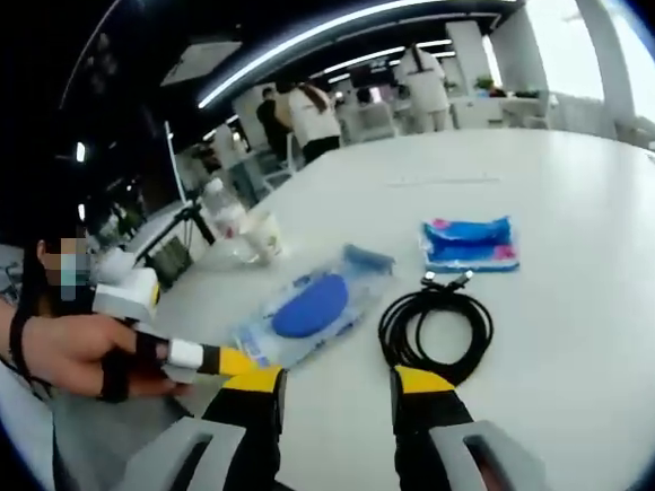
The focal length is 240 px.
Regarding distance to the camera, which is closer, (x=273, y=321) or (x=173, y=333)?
(x=273, y=321)

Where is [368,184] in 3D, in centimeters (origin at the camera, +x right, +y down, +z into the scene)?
(10.5, -15.7, 59.3)

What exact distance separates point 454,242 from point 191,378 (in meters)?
0.337

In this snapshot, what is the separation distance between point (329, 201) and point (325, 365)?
43.0 centimetres

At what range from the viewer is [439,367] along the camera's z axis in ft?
0.548

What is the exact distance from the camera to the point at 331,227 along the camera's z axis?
1.521 ft

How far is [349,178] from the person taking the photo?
27.16 inches

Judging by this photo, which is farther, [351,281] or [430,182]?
[430,182]

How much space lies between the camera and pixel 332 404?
0.182 m

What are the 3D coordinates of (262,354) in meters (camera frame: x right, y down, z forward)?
(-0.074, 0.123, 0.242)

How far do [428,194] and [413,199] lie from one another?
33 mm

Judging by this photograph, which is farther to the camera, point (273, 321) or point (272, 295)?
point (272, 295)

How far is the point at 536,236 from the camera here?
0.241 meters

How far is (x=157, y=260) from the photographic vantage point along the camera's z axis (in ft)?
4.642

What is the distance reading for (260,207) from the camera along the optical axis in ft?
2.532

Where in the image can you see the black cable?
(434,325)

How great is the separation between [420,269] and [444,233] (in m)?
0.059

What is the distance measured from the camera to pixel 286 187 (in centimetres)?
86.8
